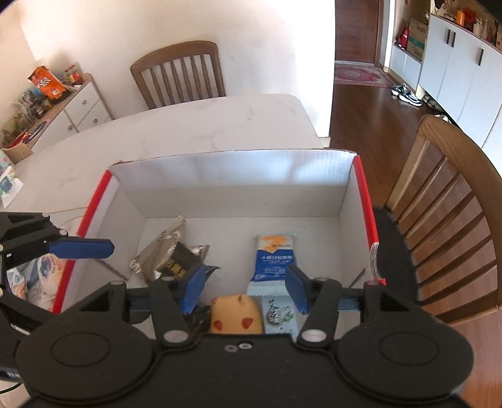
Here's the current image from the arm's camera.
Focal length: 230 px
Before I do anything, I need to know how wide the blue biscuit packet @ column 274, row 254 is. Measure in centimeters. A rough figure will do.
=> 4
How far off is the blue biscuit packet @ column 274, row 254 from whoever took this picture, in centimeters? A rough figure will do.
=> 23
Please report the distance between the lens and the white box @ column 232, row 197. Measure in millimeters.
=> 275
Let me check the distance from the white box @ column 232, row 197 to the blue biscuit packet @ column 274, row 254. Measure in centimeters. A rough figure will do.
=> 9
